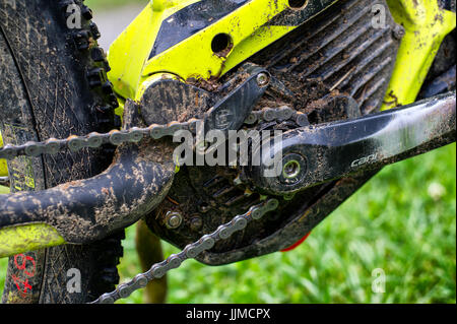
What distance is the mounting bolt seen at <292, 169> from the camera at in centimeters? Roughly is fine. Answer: Approximately 50 cm.
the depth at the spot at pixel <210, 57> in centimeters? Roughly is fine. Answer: Approximately 50 cm.
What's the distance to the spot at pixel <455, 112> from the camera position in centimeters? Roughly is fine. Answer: Approximately 54 cm.
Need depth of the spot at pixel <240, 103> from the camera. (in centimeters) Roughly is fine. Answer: Approximately 49 cm.
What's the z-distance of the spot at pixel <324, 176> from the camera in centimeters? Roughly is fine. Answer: Approximately 51 cm.
